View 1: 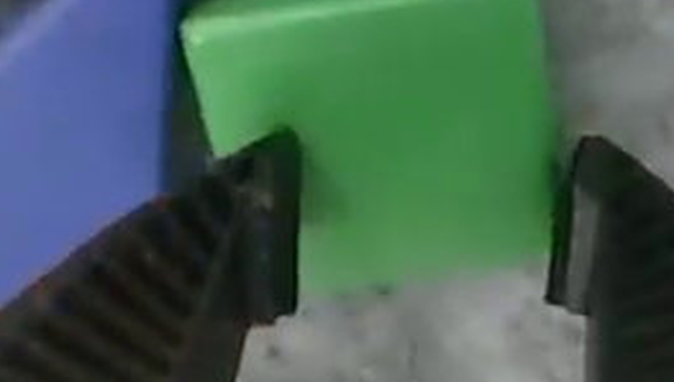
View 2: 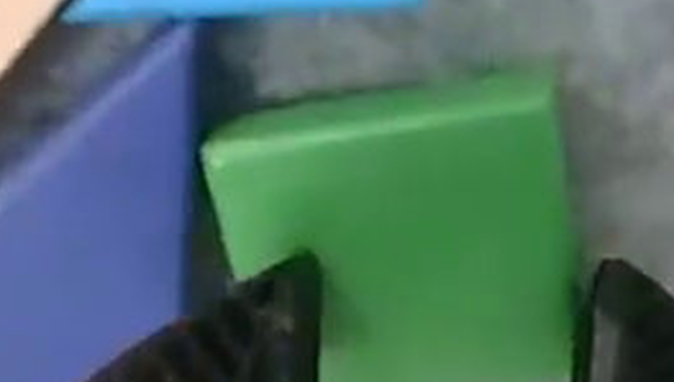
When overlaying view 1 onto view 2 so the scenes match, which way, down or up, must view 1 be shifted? down
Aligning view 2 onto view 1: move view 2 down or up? up
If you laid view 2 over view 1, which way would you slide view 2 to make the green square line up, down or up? up
